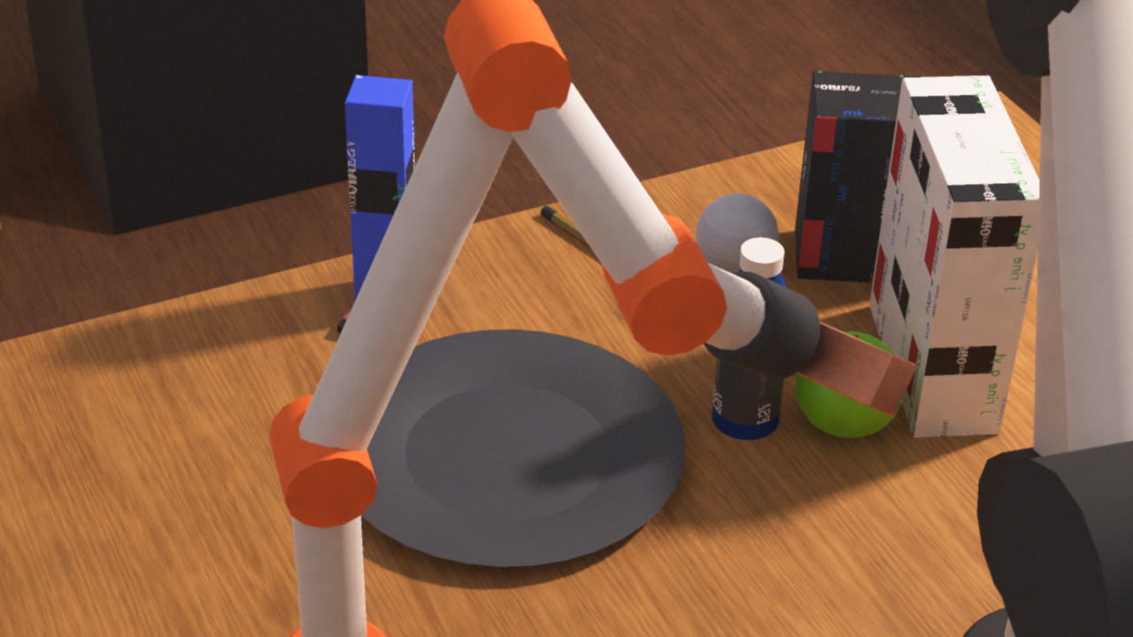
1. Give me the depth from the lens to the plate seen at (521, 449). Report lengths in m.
about 1.48 m
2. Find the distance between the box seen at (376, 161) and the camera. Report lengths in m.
about 1.53 m
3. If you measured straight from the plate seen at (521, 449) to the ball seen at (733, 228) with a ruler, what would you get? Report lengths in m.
about 0.27 m
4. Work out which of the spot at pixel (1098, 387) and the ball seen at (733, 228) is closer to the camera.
the spot at pixel (1098, 387)
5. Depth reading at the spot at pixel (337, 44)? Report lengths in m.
about 3.09 m
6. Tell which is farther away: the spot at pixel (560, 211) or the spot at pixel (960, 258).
the spot at pixel (560, 211)
